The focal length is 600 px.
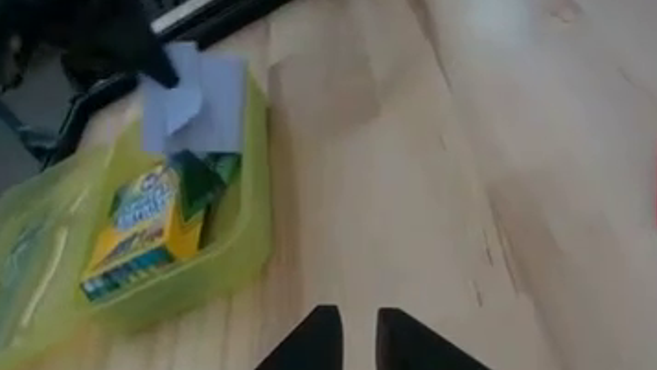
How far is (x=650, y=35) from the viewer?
33.8cm

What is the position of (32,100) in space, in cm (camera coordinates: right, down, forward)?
(-176.6, -50.0, 354.2)

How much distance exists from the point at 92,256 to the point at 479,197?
25.2 cm

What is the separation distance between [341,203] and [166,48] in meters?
0.181

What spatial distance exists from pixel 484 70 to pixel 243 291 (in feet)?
0.674

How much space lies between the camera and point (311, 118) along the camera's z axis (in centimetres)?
45.0

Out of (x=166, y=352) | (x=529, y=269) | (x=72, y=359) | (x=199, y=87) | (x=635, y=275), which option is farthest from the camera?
(x=199, y=87)

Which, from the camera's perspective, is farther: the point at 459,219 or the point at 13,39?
the point at 13,39

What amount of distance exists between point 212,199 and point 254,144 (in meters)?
0.051

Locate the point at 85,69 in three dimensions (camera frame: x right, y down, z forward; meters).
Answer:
(-0.182, -0.086, 0.449)

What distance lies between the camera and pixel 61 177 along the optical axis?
1.796 ft

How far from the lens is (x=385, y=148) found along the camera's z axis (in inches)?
15.03

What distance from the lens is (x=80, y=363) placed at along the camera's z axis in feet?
1.237

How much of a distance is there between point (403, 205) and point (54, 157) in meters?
0.428

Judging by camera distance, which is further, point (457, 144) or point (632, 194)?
point (457, 144)

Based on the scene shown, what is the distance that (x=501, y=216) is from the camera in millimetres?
298

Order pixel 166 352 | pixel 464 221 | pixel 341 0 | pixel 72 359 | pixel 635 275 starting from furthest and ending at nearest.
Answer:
pixel 341 0 → pixel 72 359 → pixel 166 352 → pixel 464 221 → pixel 635 275

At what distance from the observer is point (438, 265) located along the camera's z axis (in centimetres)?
29.4

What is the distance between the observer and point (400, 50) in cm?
45.6

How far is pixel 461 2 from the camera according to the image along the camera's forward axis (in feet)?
1.514

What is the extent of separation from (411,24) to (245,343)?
28.3 centimetres

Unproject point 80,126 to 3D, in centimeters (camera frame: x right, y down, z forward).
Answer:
(-27.6, -6.5, 66.1)

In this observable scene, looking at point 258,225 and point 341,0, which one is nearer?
point 258,225
